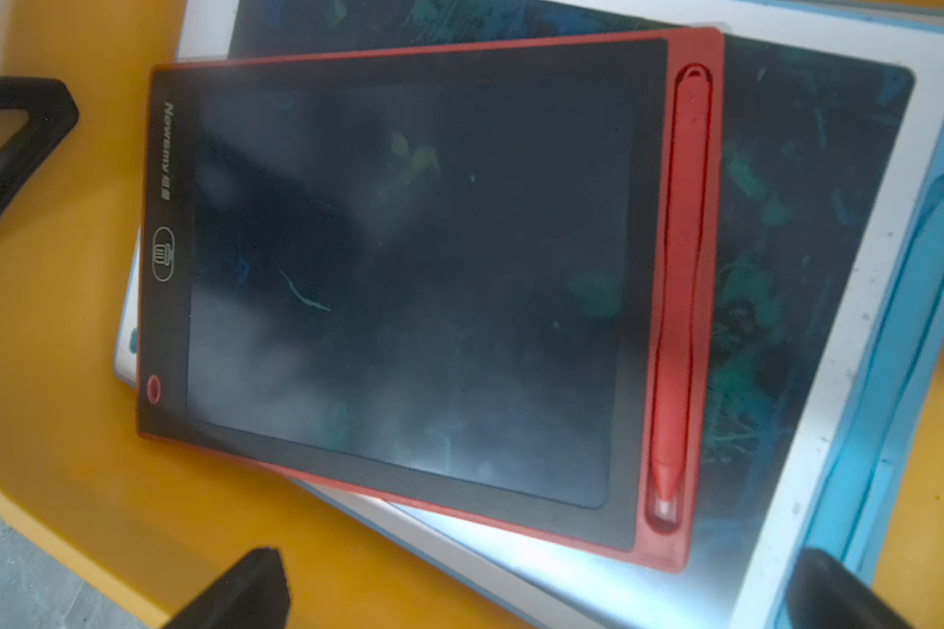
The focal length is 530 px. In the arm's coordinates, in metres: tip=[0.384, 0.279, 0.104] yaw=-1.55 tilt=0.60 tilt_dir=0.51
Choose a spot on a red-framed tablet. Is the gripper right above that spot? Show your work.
Red-framed tablet: pixel (425, 275)
Spot straight below the gripper: (619, 469)
Offset right in the image ≈ -0.061 m
Offset up in the image ≈ 0.054 m
Image right, in the arm's axes = (cos(yaw), sin(yaw)) = (cos(-1.55), sin(-1.55)) = (0.021, -1.000)
Image up, in the arm's axes = (-sin(yaw), cos(yaw)) = (1.000, 0.021)
Move = offset right × image right + offset up × image up = -0.061 × (0.021, -1.000) + 0.054 × (1.000, 0.021) = (0.053, 0.062) m
Goal = tip + move = (0.384, 0.279) + (0.053, 0.062) = (0.437, 0.341) m
Length of the move = √(0.053² + 0.062²) = 0.082 m
Lined up (within 0.02 m)? 0.082 ≥ 0.02, so no
